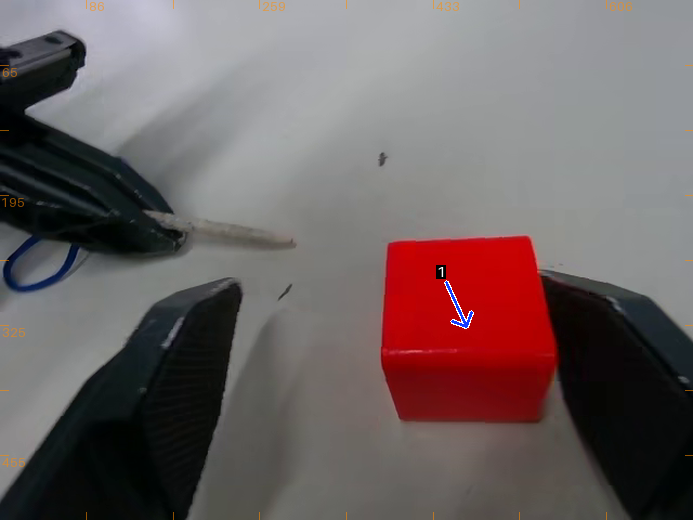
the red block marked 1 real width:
2.9 centimeters.
